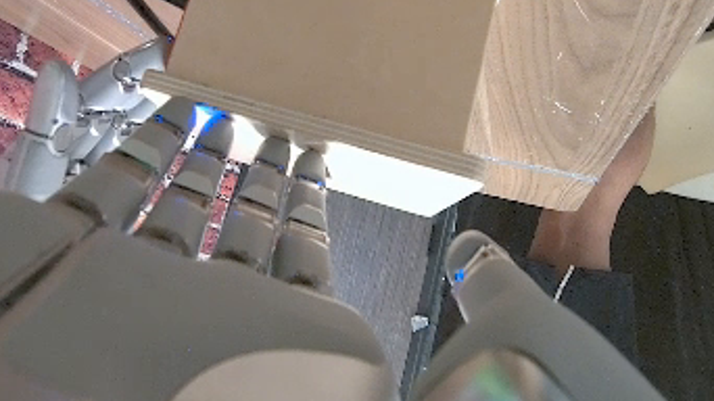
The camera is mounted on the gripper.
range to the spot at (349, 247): 2133 millimeters
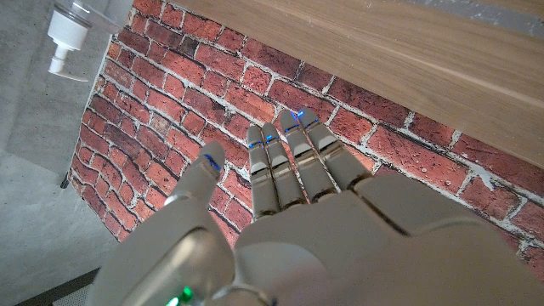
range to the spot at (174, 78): 671 millimeters
